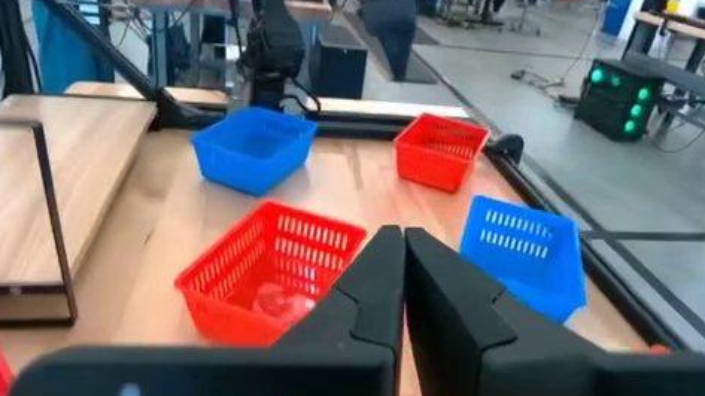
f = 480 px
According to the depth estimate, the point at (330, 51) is 240 cm from the camera.
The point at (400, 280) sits 8 cm from the camera.
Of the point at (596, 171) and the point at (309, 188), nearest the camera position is the point at (309, 188).
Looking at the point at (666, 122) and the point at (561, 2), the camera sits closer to the point at (666, 122).
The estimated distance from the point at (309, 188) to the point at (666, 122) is 380 cm.
